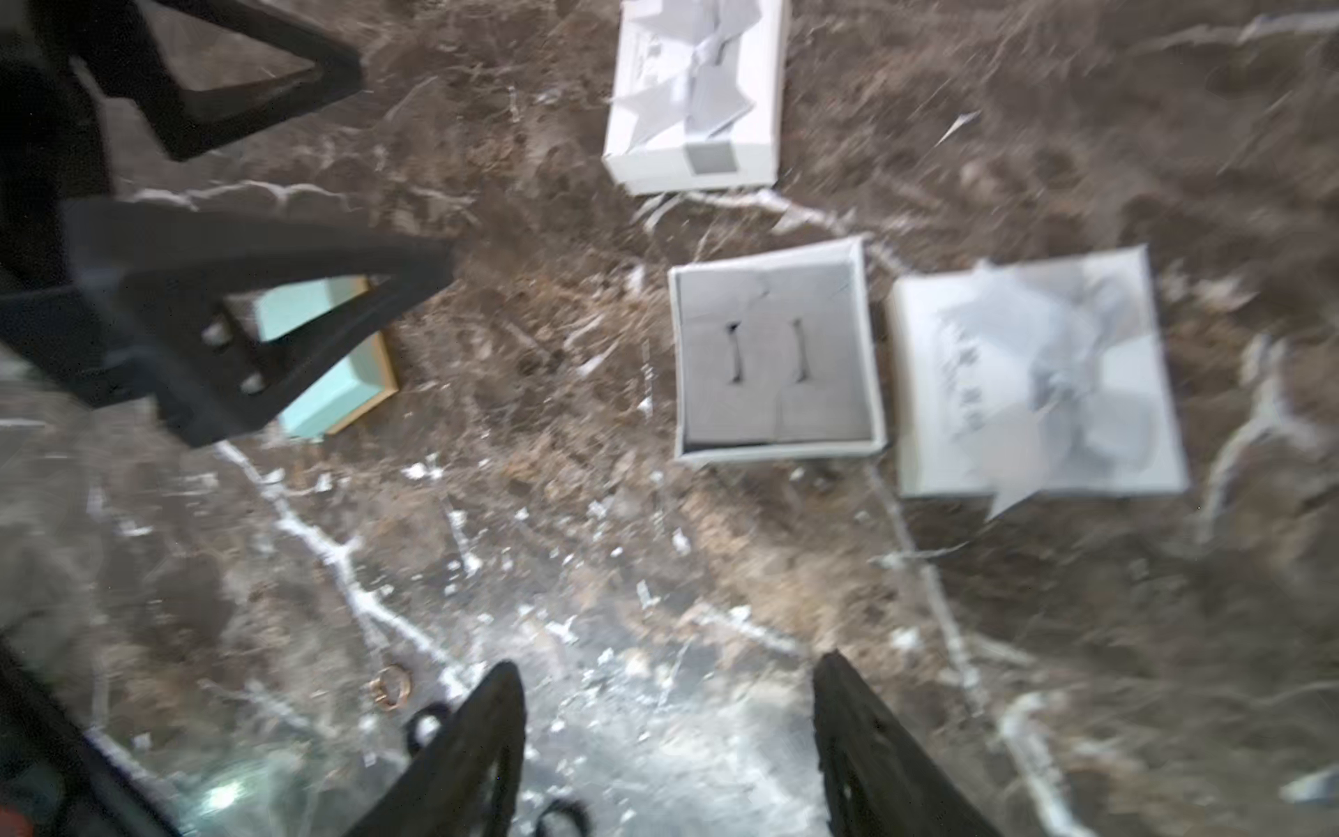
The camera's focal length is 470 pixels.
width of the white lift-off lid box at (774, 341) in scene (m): 0.07
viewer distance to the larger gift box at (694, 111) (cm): 19
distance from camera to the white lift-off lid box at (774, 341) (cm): 17
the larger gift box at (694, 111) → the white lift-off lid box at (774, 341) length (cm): 9
